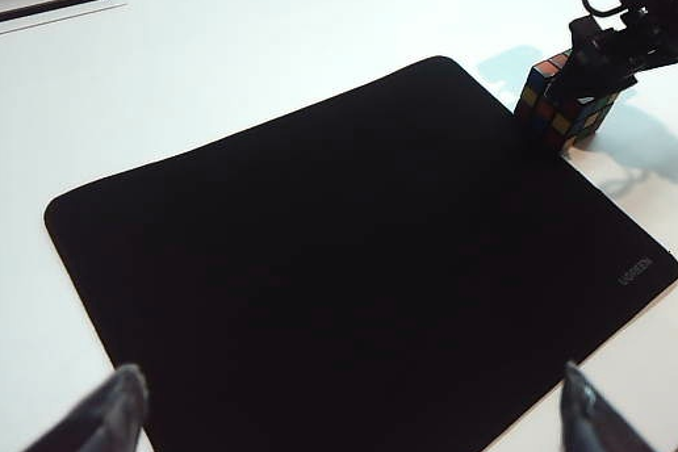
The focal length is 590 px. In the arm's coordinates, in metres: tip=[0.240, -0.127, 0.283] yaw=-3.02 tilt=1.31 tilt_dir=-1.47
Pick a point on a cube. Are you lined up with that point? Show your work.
Cube: pixel (560, 104)
Going straight down, the gripper lands: below the picture
Gap right in the picture ≈ 0.154 m
Gap up in the picture ≈ 0.338 m
Picture right, in the arm's axes = (cos(yaw), sin(yaw)) = (cos(-3.02), sin(-3.02)) = (-0.993, -0.121)
Picture up, in the arm's axes = (-sin(yaw), cos(yaw)) = (0.121, -0.993)
Move = gap right × picture right + gap up × picture up = 0.154 × (-0.993, -0.121) + 0.338 × (0.121, -0.993) = (-0.112, -0.354) m
Goal = tip + move = (0.240, -0.127) + (-0.112, -0.354) = (0.128, -0.481) m
Distance to move = √((-0.112)² + (-0.354)²) = 0.371 m
Lined up (within 0.02 m)? 0.371 ≥ 0.02, so no
